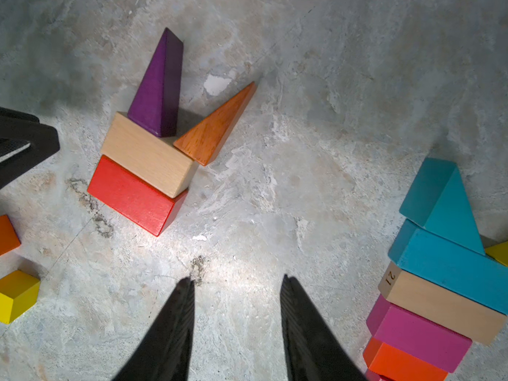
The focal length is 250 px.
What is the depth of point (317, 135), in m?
0.179
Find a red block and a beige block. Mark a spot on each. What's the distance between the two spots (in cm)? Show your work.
Red block: pixel (121, 191), depth ≈ 16.8 cm
Beige block: pixel (145, 154), depth ≈ 16.4 cm
Gap in the image plane ≈ 2.9 cm
Depth gap = 16.8 - 16.4 = 0.4 cm
Straight-line distance = √(gap in the image plane² + depth gap²) = √(2.9² + 0.4²) = 2.9 cm
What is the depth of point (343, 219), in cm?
18.3
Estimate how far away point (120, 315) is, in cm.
21.1
